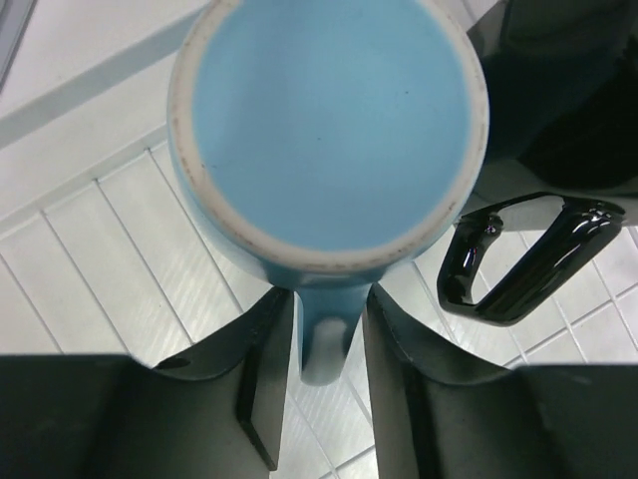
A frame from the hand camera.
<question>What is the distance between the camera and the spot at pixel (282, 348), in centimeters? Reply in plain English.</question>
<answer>The spot at pixel (282, 348) is at a depth of 12cm.</answer>
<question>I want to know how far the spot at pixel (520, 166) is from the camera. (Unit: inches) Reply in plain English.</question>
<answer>Seen from the camera, the spot at pixel (520, 166) lies at a depth of 4in.</answer>
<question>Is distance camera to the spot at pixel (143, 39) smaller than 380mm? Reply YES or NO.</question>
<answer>YES.</answer>
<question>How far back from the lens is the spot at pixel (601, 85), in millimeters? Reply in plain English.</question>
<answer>The distance from the camera to the spot at pixel (601, 85) is 80mm.</answer>
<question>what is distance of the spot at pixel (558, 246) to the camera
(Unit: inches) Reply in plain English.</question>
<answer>From the lens, the spot at pixel (558, 246) is about 4in away.</answer>
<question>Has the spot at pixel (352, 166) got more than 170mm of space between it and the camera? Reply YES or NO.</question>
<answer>NO.</answer>
